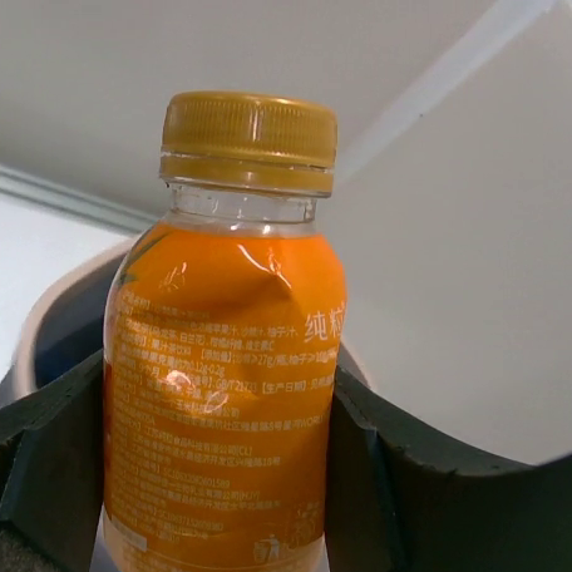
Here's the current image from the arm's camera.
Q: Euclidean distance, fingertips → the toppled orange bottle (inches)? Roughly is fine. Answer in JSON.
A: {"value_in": 2}
